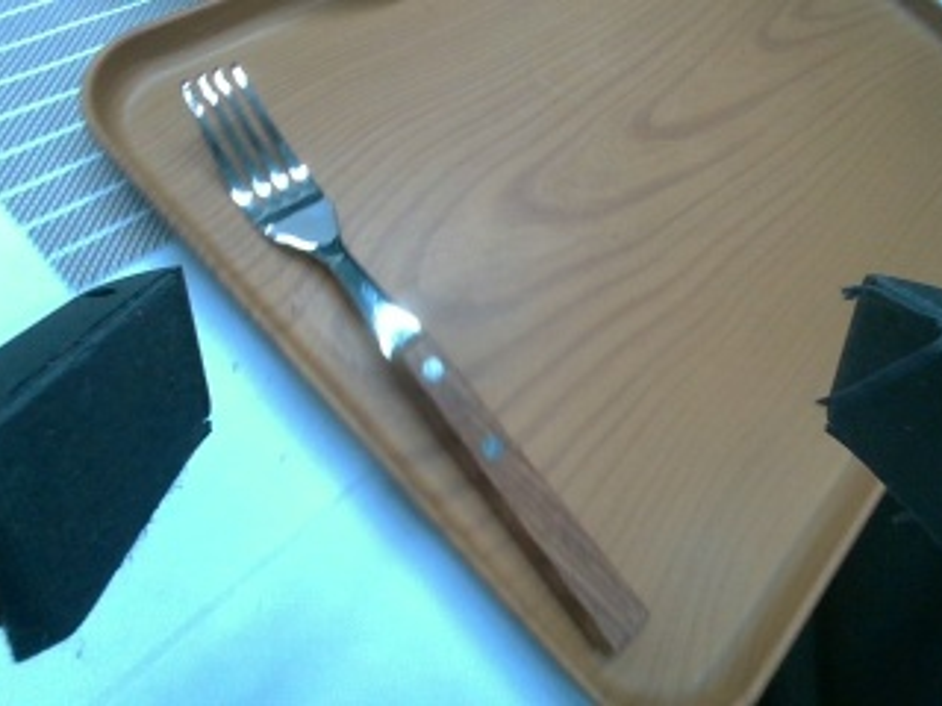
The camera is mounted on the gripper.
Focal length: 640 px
| the brown wooden handle aperture needed | 1.6 cm |
| object length the brown wooden handle | 10.2 cm |
| measured distance the fork at column 272, row 183 to the tray at column 622, row 175 | 12.7 cm |
| which farther the tray vs the brown wooden handle | the tray |
